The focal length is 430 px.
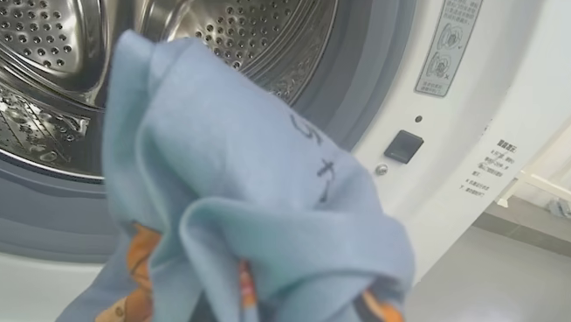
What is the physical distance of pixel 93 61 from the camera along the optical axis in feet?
1.779

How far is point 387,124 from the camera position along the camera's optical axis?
0.281 meters

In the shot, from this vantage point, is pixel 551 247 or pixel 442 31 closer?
pixel 442 31

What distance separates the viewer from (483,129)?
0.912 feet

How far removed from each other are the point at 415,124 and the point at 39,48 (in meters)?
0.472

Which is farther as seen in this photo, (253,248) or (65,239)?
(65,239)

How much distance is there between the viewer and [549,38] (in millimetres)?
243

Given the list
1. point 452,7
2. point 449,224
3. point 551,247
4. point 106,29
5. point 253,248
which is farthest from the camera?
point 551,247

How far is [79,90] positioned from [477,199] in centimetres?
49.6

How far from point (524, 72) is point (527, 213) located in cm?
160.8

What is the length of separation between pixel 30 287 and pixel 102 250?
0.195ft

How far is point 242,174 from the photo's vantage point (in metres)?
0.075

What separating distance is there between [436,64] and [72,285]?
28.7 cm

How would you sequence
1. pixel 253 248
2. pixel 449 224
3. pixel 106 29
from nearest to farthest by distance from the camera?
pixel 253 248 < pixel 449 224 < pixel 106 29

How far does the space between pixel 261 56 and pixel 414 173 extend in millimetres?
351

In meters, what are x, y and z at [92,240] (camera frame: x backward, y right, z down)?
(-0.280, -0.127, 0.052)

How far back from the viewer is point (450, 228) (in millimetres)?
332

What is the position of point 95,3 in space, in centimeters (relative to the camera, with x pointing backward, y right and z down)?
(-49.4, -22.7, -18.8)

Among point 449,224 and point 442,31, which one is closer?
point 442,31

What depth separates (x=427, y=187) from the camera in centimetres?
30.5

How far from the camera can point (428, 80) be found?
265mm

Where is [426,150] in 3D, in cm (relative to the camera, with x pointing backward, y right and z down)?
(-29.7, 9.8, -0.7)

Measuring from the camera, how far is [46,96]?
21.07 inches
